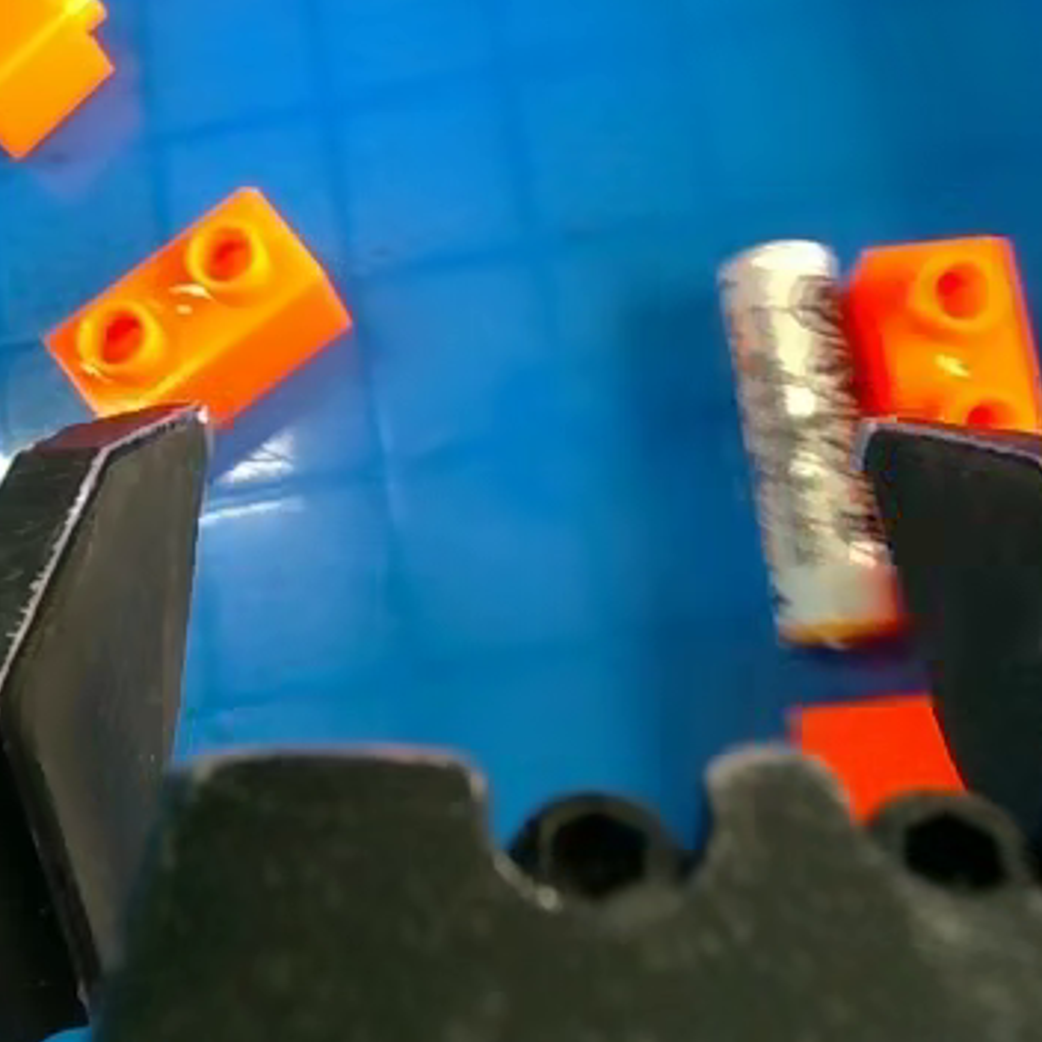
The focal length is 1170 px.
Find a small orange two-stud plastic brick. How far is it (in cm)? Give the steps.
Location: (229, 306)
Endpoints: (95, 408), (306, 250)
Size in the image = √((306 - 95)² + (408 - 250)²) = 264 px
True size ≈ 3.0 cm
Distance from the camera = focal length × true size / size in the image = 1170 × 3.0 / 264 = 13.3 cm
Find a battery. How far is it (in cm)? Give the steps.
Location: (830, 563)
Endpoints: (772, 245), (843, 647)
Size in the image = √((843 - 772)² + (647 - 245)²) = 408 px
True size ≈ 4.7 cm
Distance from the camera = focal length × true size / size in the image = 1170 × 4.7 / 408 = 13.5 cm
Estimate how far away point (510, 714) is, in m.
0.14
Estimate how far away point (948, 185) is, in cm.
15.0
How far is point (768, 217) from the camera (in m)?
0.15
